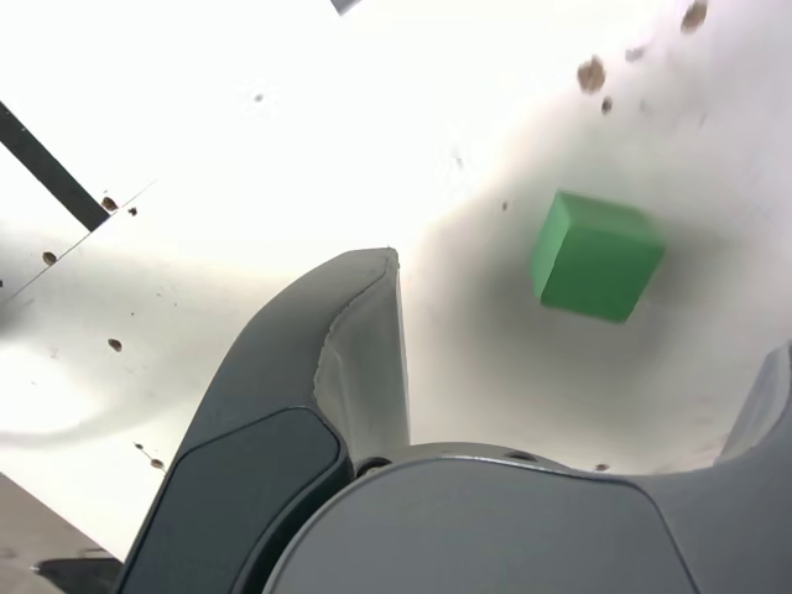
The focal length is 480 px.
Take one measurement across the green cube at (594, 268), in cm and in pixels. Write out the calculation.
Physical size ≈ 5.4 cm
Edges: (584, 314), (610, 202)
Apparent size = √((610 - 584)² + (314 - 202)²) = 115 px
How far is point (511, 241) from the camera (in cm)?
24.1
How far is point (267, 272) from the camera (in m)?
0.273
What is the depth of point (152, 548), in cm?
6.0
